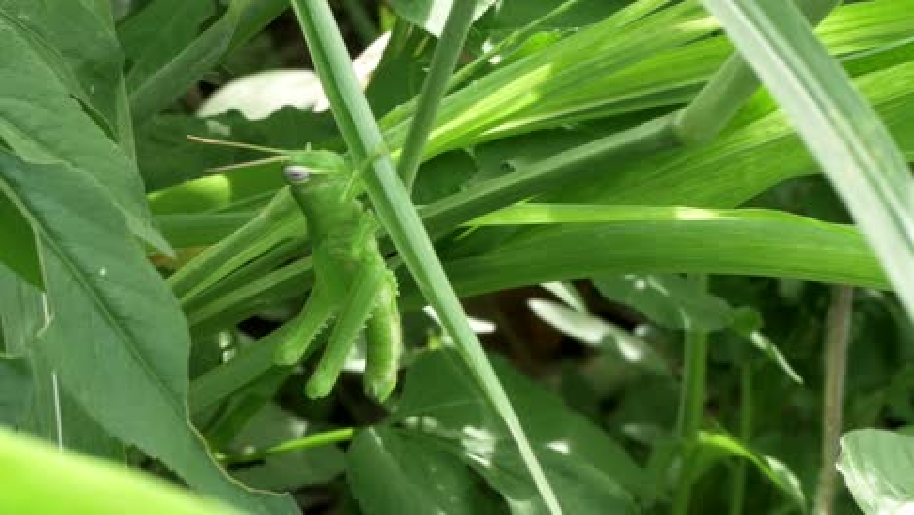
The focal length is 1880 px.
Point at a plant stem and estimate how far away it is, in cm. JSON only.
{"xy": [291, 445], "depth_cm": 26.9}
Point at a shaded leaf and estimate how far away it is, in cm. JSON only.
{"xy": [600, 336], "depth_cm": 34.6}
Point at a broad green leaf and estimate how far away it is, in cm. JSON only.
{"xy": [489, 437], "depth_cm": 26.4}
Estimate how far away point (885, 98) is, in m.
0.220
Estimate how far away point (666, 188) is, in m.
0.228
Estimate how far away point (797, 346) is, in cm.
34.9
